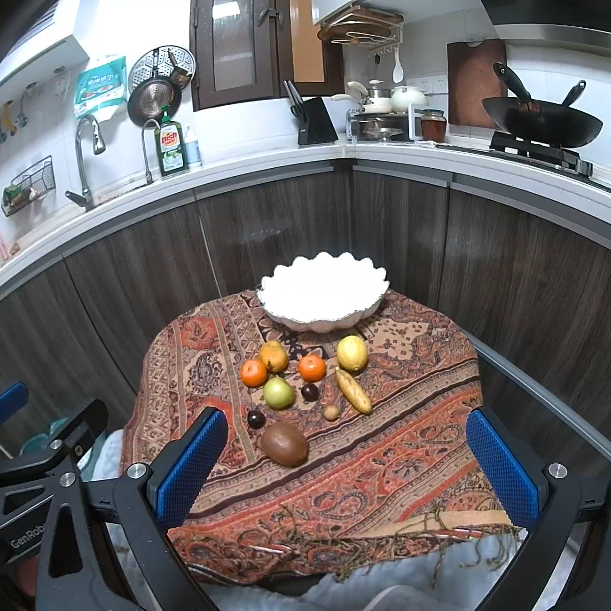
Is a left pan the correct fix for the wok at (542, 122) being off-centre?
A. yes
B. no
B
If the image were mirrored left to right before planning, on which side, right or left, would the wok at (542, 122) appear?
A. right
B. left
B
